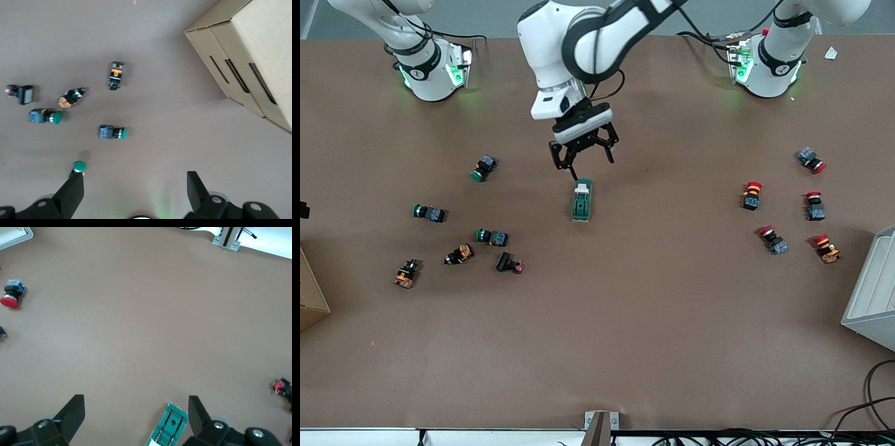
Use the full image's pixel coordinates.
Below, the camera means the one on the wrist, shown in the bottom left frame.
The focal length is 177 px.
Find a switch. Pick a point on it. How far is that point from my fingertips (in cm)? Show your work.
Where the fingertips would meet: pixel (136, 405), depth ≈ 16.4 cm
Switch: pixel (169, 430), depth ≈ 29.6 cm
Forward = object depth - fingertip depth = 29.6 - 16.4 = 13.2 cm
Right of the fingertips ≈ 4.8 cm
Down from the fingertips ≈ 9.2 cm
Total distance = √(forward² + right² + down²) = √(13.2² + 4.8² + 9.2²) = 16.8 cm
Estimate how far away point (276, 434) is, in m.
0.33
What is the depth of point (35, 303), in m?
0.48
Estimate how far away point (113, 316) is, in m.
0.45
